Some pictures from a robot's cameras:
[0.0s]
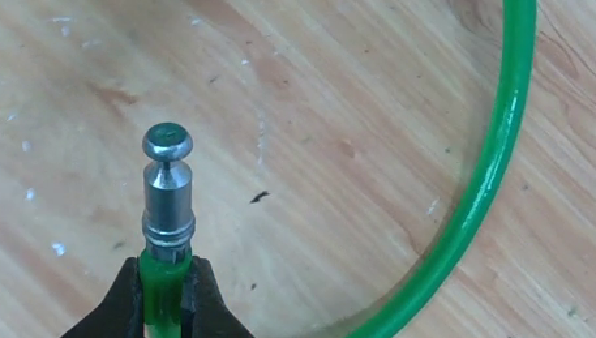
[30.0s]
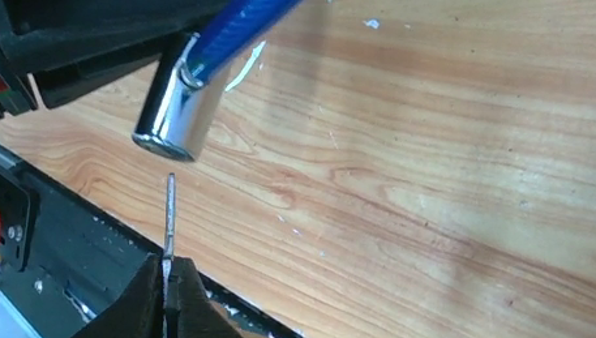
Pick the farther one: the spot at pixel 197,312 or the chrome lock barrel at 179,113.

The chrome lock barrel at 179,113.

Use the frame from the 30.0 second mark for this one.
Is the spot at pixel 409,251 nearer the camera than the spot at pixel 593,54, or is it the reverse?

The spot at pixel 593,54.

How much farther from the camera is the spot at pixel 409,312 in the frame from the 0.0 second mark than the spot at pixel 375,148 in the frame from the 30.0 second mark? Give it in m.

0.037 metres.

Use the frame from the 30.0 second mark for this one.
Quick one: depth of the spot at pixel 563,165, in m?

Approx. 0.193 metres.

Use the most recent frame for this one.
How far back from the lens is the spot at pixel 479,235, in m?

Approx. 0.208 metres.

